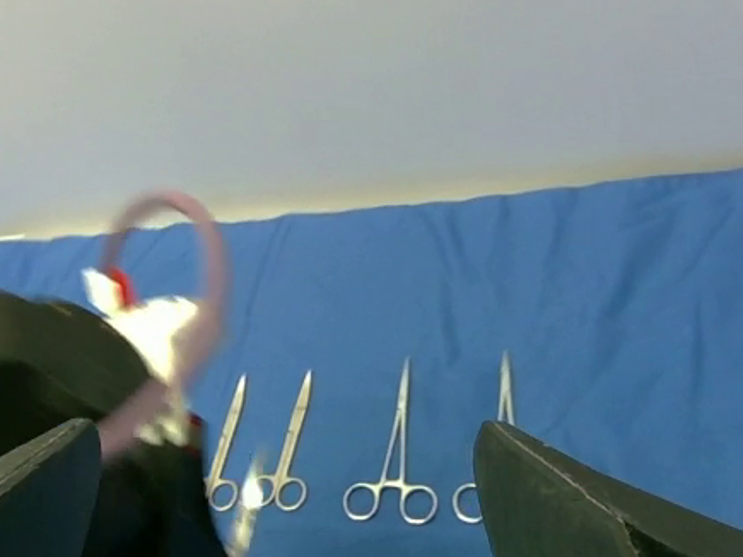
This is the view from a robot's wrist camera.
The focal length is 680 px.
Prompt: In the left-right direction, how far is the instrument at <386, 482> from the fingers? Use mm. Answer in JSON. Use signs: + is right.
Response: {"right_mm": 81}

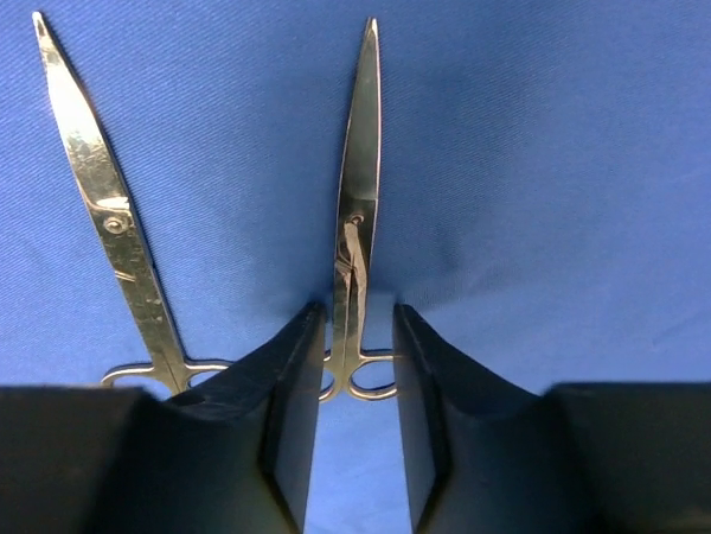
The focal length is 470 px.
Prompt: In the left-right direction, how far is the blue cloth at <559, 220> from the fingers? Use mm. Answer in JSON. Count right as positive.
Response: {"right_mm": 60}

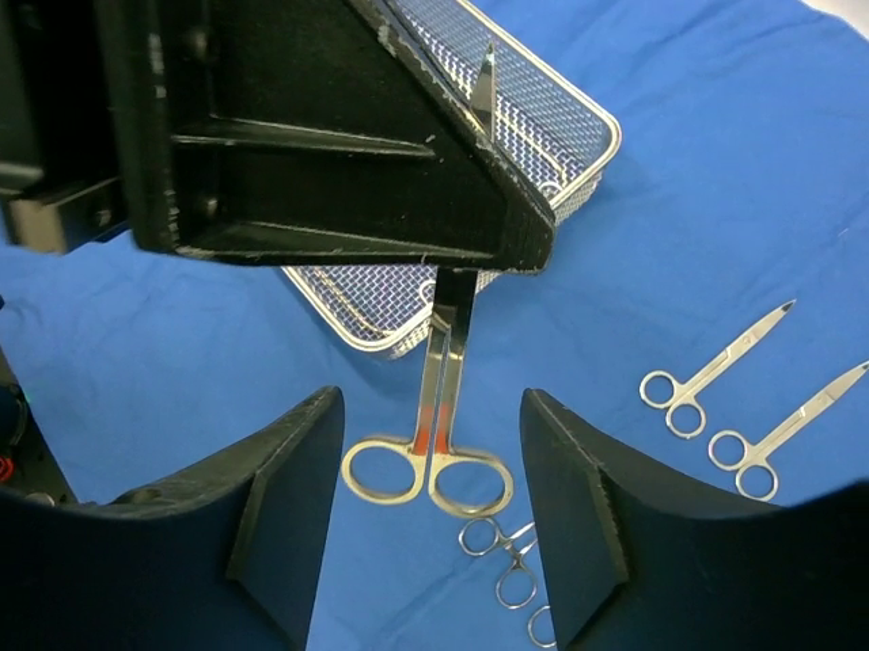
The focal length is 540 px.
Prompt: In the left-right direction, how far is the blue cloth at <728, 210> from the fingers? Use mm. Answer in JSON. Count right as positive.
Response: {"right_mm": 238}

